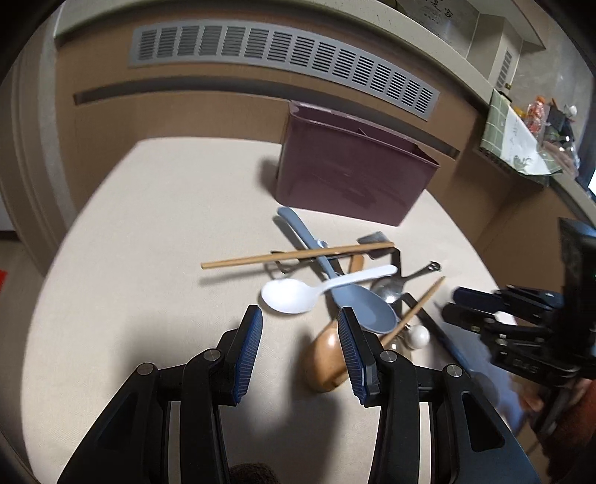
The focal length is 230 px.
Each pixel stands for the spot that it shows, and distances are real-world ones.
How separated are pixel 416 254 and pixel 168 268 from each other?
0.902ft

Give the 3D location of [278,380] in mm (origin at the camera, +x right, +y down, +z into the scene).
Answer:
(-13, 83, 131)

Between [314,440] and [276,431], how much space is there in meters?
0.03

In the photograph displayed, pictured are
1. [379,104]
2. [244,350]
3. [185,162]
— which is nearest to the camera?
[244,350]

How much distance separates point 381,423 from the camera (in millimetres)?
51

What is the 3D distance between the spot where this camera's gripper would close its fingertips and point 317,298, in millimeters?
49

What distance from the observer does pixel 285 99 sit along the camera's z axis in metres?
0.33

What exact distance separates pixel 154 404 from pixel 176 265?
136 mm

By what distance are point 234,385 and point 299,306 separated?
0.352 ft

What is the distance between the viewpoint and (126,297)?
5.37 inches

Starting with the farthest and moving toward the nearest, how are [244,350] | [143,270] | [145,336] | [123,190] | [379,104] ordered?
1. [379,104]
2. [123,190]
3. [143,270]
4. [145,336]
5. [244,350]

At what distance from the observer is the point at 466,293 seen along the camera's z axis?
16.4cm

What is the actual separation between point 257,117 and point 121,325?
370 millimetres

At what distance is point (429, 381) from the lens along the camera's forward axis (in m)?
0.06

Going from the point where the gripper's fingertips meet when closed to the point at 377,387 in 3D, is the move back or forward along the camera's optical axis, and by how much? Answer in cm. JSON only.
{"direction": "back", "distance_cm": 6.6}

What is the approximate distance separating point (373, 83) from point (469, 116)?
0.29 metres

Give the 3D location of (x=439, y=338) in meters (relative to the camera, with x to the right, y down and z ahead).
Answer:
(0.136, 0.084, 0.181)

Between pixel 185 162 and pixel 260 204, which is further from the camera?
pixel 185 162

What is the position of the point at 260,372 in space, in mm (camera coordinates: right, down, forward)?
(-25, 78, 132)

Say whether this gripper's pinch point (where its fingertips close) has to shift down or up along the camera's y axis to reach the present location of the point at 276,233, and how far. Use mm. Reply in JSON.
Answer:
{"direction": "up", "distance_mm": 53}

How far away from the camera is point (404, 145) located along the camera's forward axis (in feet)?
0.90

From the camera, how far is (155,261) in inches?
6.55

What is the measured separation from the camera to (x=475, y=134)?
0.40m

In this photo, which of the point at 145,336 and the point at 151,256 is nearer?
the point at 145,336

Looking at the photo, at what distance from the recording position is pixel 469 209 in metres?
0.60

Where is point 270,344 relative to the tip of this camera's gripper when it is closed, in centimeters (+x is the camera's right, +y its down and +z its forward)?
(-1.9, 2.9, 1.8)

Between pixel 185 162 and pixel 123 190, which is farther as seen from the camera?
pixel 185 162
